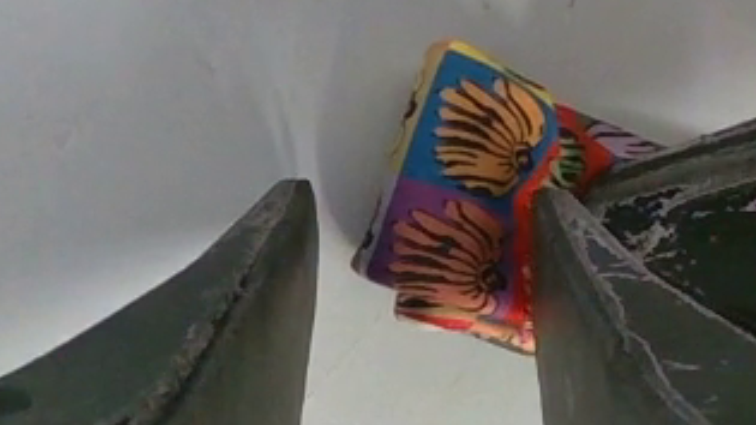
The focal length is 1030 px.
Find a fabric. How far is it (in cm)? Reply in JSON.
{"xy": [495, 142], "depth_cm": 15.6}
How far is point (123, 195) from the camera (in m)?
0.14
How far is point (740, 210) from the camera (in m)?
0.15
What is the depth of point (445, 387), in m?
0.17
